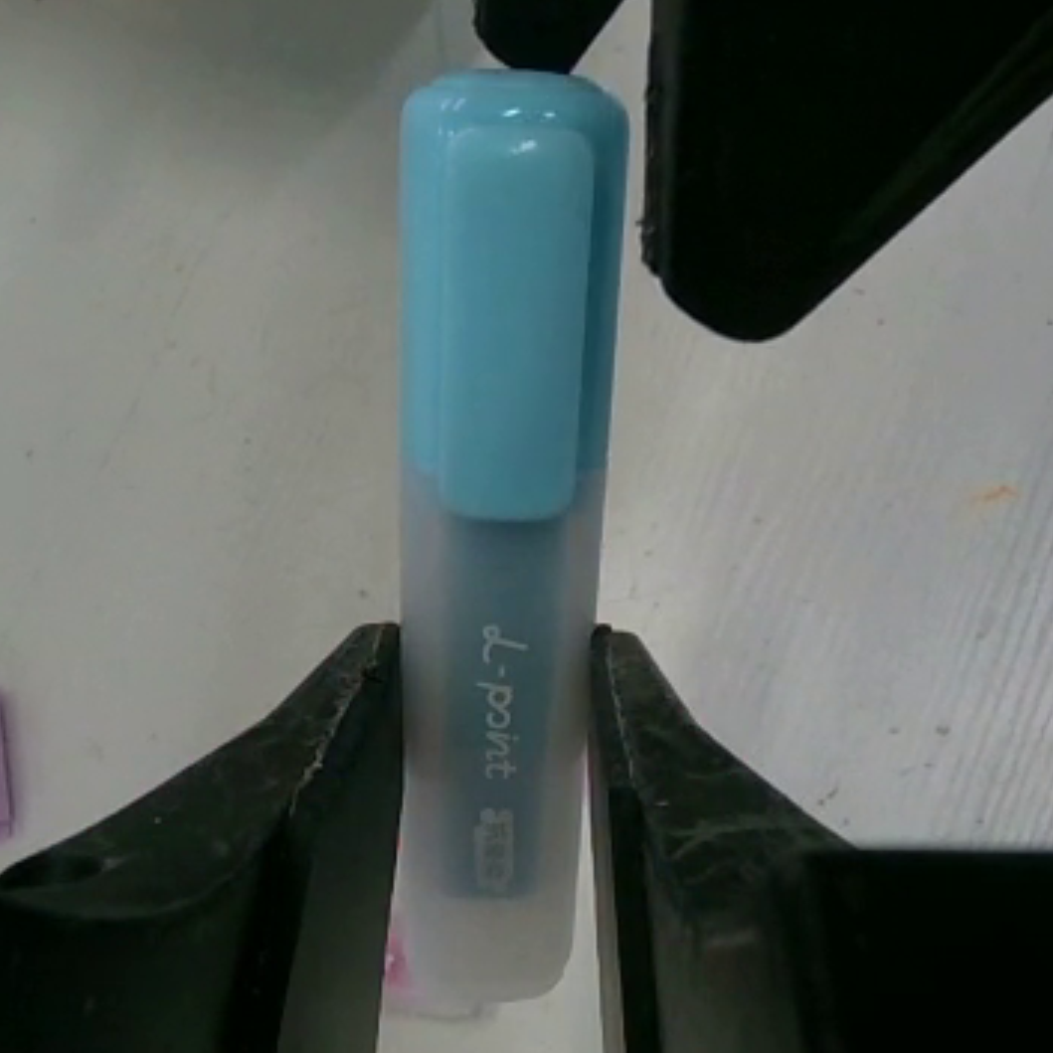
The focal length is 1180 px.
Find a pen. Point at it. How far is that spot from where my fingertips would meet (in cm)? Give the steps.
Where the fingertips would meet: pixel (499, 659), depth ≈ 14.9 cm
Pen: pixel (514, 156), depth ≈ 11.2 cm
Ahead = object depth - fingertip depth = 11.2 - 14.9 = -3.7 cm
Right of the fingertips ≈ 0.3 cm
Down from the fingertips ≈ -5.2 cm
Distance = sqrt(ahead^2 + right^2 + down^2) = sqrt((-3.7)^2 + 0.3^2 + (-5.2)^2) = 6.4 cm
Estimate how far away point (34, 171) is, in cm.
37.5
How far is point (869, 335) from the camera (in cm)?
32.1
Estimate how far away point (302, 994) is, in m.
0.088
